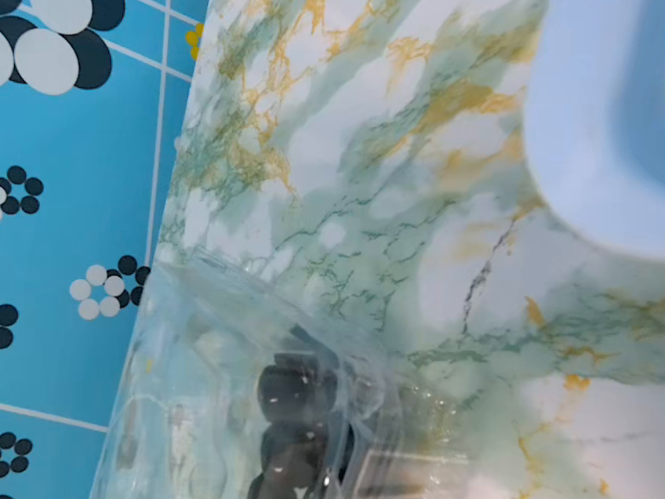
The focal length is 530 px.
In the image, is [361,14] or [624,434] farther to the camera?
[361,14]

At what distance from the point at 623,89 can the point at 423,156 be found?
0.141 metres

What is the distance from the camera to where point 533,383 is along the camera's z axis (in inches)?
5.88

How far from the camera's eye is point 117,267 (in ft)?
1.528

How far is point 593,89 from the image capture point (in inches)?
2.66

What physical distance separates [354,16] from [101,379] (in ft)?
1.189

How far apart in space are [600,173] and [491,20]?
15.1 cm

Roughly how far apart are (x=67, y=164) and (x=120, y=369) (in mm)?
175

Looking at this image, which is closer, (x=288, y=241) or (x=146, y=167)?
(x=288, y=241)

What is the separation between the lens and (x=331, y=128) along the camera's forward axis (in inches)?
10.22

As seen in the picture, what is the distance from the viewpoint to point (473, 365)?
166 millimetres

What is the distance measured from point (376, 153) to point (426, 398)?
0.330 feet

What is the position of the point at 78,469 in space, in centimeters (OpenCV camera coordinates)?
(-23.3, 18.9, 44.8)

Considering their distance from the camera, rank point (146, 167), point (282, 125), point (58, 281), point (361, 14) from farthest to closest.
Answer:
1. point (146, 167)
2. point (58, 281)
3. point (282, 125)
4. point (361, 14)

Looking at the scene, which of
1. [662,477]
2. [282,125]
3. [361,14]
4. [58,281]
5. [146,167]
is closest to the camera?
[662,477]

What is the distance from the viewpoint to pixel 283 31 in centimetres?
32.5

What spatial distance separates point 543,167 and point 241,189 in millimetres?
262

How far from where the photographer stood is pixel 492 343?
163 millimetres

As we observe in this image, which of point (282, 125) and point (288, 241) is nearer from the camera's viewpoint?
point (288, 241)

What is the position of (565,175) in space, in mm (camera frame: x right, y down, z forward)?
(28, -8, 67)

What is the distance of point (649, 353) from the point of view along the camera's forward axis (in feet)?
0.426

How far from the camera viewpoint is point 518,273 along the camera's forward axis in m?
0.163

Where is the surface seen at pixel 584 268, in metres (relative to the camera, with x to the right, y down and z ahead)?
(0.068, 0.006, 0.148)
